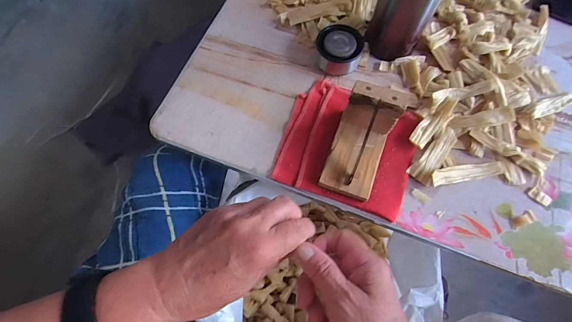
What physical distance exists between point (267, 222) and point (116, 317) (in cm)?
11.9

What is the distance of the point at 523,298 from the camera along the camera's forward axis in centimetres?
79.8

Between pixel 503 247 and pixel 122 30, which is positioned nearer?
pixel 503 247

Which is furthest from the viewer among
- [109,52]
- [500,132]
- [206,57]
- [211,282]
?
[109,52]

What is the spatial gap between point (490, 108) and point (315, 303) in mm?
345

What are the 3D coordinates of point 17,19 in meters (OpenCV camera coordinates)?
(-0.998, -0.526, 1.179)

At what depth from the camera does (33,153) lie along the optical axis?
3.075 ft

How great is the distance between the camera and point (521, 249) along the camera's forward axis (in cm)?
36.7

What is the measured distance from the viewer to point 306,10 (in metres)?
0.492

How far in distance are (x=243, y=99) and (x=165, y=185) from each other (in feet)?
0.534

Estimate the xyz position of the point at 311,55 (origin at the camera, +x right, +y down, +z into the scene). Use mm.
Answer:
(37, -157, 470)

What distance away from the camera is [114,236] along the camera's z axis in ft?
1.400

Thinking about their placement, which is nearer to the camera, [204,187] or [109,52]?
[204,187]

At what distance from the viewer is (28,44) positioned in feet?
3.685

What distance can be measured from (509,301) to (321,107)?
0.772m

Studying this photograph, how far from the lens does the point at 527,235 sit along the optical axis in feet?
1.220

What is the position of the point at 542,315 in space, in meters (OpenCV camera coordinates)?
(0.634, 0.382, 0.785)

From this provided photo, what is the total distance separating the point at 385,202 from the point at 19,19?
1485 millimetres

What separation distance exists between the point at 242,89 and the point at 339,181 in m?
0.192

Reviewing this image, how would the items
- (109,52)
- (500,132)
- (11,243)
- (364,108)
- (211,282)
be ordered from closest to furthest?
(211,282) < (364,108) < (500,132) < (11,243) < (109,52)

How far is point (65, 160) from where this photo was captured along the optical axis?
0.928 metres

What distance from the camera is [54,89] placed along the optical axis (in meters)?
1.039

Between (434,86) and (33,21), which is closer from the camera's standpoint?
(434,86)
